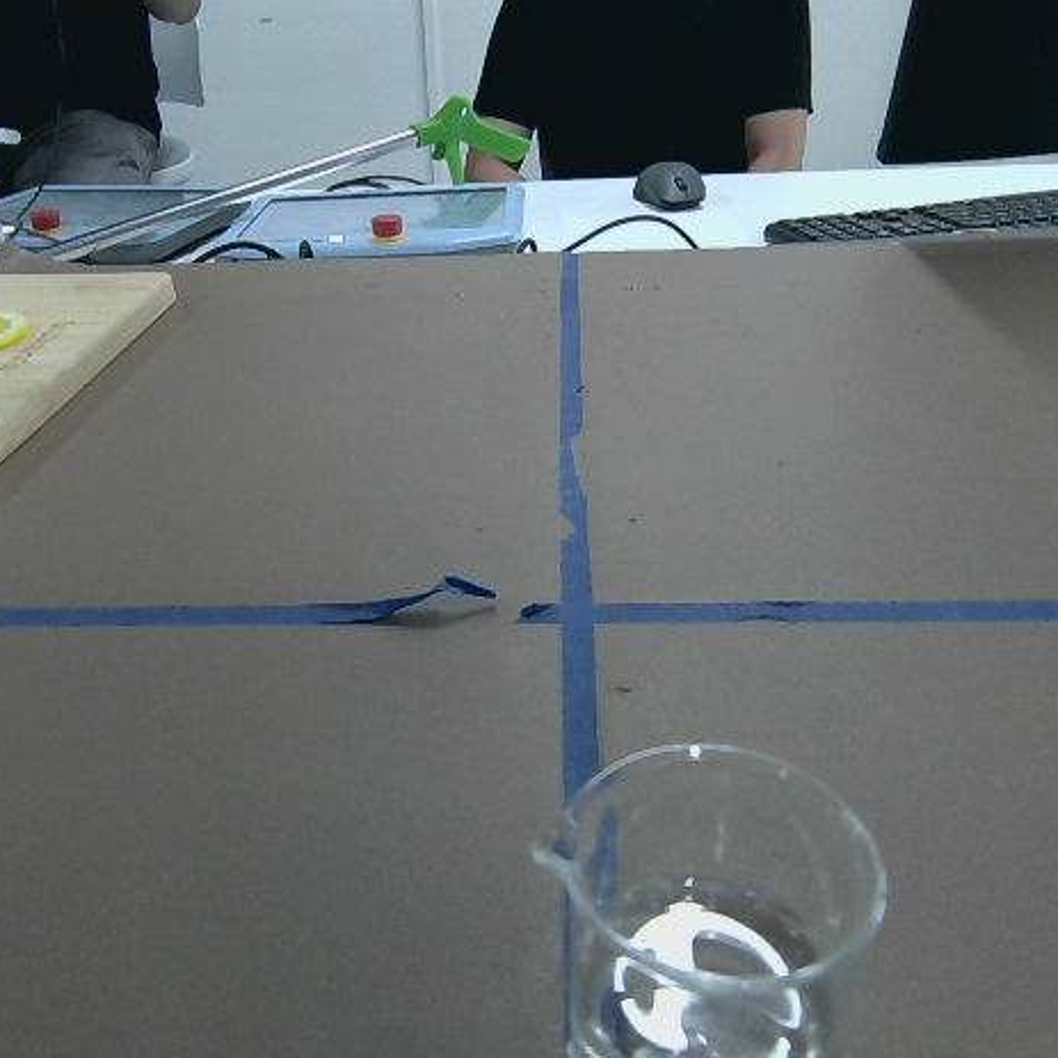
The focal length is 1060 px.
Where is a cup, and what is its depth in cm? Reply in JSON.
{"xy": [723, 876], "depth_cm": 22.8}
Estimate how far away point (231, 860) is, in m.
0.248
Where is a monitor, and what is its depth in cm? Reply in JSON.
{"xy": [1027, 58], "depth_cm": 67.5}
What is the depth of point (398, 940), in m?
0.226
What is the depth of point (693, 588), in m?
0.338
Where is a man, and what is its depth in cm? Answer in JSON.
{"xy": [636, 65], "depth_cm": 153.6}
